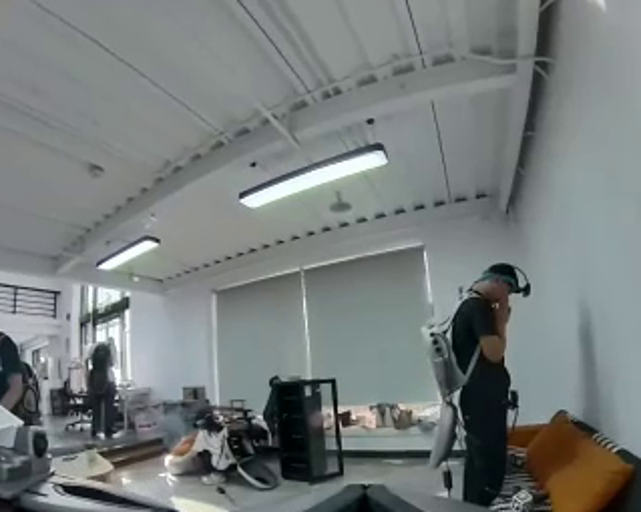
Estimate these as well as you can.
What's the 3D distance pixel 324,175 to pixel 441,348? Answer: Around 5 ft, point to point.
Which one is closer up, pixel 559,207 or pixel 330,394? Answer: Looks like pixel 559,207.
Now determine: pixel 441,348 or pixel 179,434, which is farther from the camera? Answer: My answer is pixel 179,434.
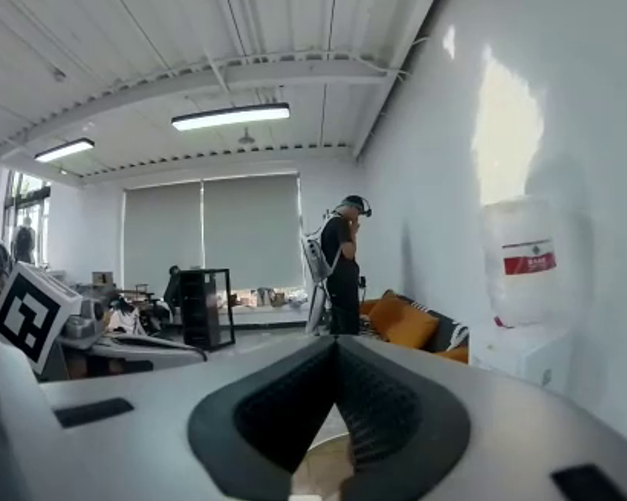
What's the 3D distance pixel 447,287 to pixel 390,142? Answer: Around 5 ft, point to point.
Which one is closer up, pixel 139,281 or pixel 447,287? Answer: Looks like pixel 447,287.
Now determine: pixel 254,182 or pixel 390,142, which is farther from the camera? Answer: My answer is pixel 254,182.
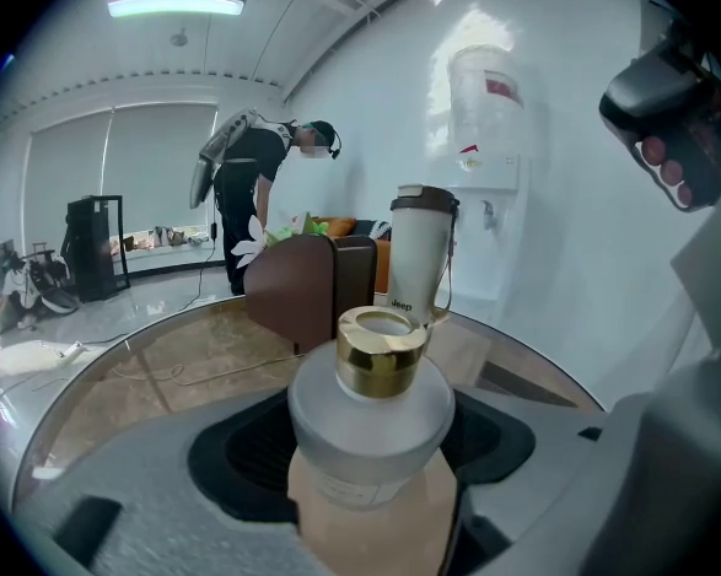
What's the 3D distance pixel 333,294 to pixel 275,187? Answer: Around 11 ft, point to point.
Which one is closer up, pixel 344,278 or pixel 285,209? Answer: Looks like pixel 344,278.
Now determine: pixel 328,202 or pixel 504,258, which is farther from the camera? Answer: My answer is pixel 328,202.
